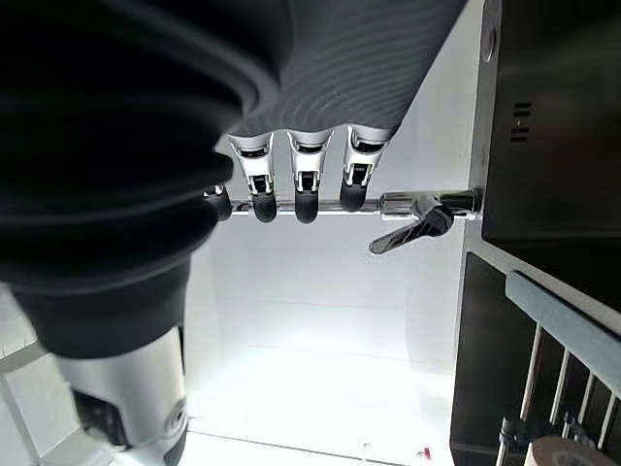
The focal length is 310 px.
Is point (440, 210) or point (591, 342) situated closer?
point (591, 342)

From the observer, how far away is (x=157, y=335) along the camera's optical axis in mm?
71

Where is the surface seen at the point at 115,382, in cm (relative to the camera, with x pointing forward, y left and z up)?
(7.0, 4.1, -3.1)

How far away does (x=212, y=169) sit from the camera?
67mm

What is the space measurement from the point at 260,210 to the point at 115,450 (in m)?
0.136

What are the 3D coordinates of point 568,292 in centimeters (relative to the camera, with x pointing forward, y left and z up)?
(22.6, -20.2, -3.3)

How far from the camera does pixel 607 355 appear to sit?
0.582 ft

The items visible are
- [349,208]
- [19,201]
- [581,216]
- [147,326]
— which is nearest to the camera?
[19,201]

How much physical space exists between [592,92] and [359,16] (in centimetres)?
46.2

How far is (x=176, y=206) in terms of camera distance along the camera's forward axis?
62mm

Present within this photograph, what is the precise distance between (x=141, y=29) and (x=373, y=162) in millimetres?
134

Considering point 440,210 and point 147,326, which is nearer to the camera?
point 147,326

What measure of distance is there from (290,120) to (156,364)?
80mm

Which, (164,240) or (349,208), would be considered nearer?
(164,240)

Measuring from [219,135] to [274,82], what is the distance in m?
0.018

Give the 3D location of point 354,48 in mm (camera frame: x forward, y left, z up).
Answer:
(73, -14, 47)

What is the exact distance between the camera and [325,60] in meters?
0.075

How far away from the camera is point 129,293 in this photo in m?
0.064

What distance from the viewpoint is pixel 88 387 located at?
0.221 ft

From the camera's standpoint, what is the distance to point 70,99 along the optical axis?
46mm

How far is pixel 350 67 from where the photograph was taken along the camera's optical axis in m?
0.079

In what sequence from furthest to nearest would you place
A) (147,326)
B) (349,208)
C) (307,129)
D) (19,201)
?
(349,208)
(307,129)
(147,326)
(19,201)

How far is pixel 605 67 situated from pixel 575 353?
356 millimetres
